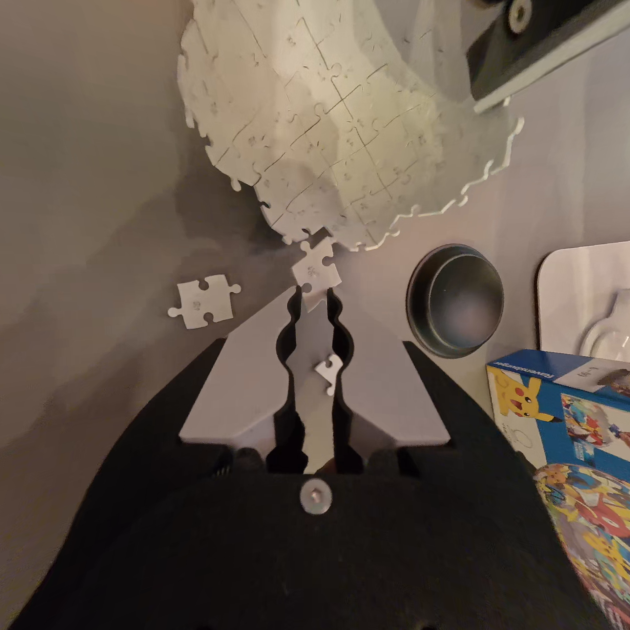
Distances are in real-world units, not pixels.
(1) Calculate the distance from the spot at (32, 539) to the spot at (188, 593).
Solution: approximately 183 millimeters
(2) From the camera's point of view, how much farther is the spot at (28, 521) than the spot at (188, 593)?
Solution: approximately 100 millimeters
(3) What's the depth of the spot at (43, 315) in this frame?
Solution: approximately 136 millimeters
(4) Depth to the spot at (606, 80), please.
Solution: approximately 249 millimeters
(5) Estimate depth: the spot at (566, 134).
Solution: approximately 238 millimeters
(6) What's the camera depth reading for the spot at (624, 185)?
Solution: approximately 266 millimeters
(7) So how far away from us is the spot at (32, 539) in this picture?
Solution: approximately 140 millimeters
(8) How far are the spot at (28, 521) and the spot at (566, 134) from each other?
Solution: approximately 475 millimeters
